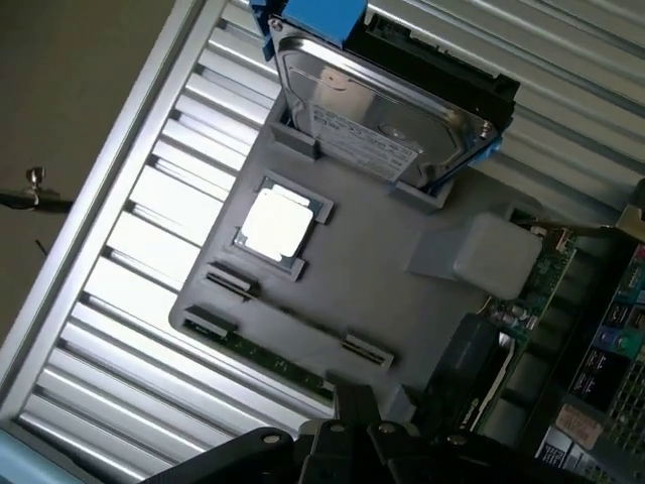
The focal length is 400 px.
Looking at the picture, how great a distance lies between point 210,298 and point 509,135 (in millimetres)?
262

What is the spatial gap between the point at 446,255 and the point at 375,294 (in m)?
0.117

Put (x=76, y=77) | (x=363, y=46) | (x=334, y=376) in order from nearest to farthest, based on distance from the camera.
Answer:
(x=363, y=46) < (x=334, y=376) < (x=76, y=77)

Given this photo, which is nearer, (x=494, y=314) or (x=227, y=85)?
(x=494, y=314)

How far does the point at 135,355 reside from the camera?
1.009ft

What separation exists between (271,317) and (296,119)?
14.3cm

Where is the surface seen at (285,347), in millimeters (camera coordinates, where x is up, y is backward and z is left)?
(-75, -296, 27)

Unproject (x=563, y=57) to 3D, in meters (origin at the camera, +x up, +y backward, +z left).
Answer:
(0.147, -0.306, -0.189)

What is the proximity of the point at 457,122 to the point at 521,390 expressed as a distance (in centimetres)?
23.7

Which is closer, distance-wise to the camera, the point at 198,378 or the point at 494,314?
the point at 494,314

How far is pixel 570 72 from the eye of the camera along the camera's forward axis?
1.002 ft

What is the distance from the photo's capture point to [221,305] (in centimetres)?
29.8

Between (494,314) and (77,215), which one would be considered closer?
(494,314)

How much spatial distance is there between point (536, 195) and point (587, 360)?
0.410ft

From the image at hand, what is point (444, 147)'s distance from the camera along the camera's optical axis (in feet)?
0.579

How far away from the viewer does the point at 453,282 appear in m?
0.294

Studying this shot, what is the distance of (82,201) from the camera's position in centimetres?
30.7

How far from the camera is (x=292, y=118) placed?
246 mm

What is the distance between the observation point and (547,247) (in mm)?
227

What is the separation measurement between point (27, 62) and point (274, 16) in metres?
1.512

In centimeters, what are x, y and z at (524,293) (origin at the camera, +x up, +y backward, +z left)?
(-2.8, -23.1, -11.9)

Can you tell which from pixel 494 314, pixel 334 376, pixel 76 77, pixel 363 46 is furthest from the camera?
pixel 76 77

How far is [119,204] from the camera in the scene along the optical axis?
1.013ft
